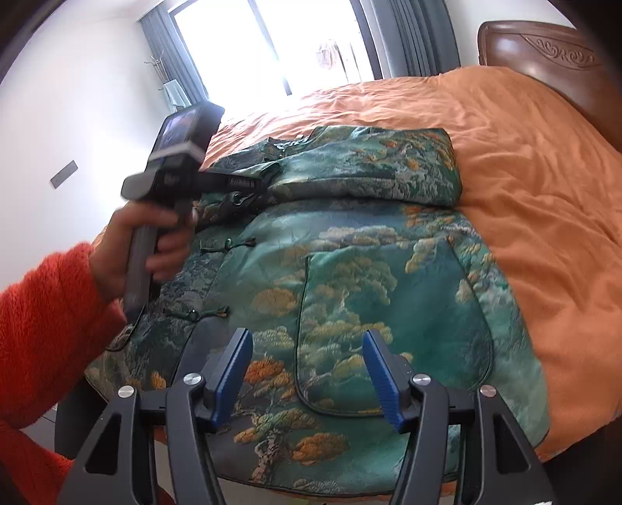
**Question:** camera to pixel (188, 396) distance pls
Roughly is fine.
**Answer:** 6 cm

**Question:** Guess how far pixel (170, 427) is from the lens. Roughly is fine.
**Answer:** 5 cm

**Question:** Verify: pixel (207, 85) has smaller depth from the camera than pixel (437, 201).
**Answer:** No

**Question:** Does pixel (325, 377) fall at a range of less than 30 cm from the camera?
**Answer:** Yes

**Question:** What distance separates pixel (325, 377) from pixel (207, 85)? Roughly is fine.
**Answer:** 331 cm

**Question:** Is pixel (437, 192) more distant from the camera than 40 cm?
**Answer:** No

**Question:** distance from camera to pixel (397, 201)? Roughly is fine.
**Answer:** 28 cm

